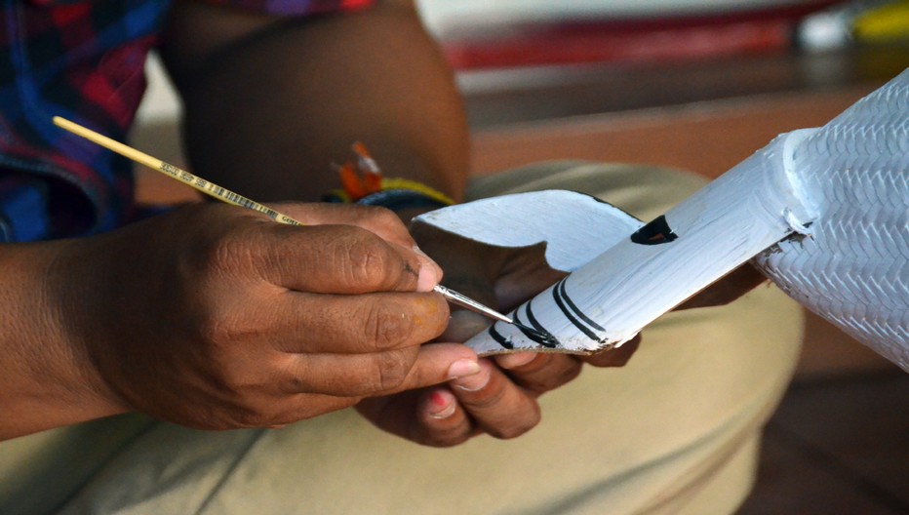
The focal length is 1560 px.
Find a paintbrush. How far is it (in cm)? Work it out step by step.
Location: (245, 202)
Edges: (54, 120), (533, 331)
Apparent size = sqrt((533 - 54)**2 + (331 - 120)**2) = 523 px
Real size ~ 17.5 cm
Depth = focal length * real size / apparent size = 1560 * 17.5 / 523 = 52.2 cm
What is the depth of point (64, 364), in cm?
54.1
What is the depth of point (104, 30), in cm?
71.0
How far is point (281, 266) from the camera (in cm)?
49.8
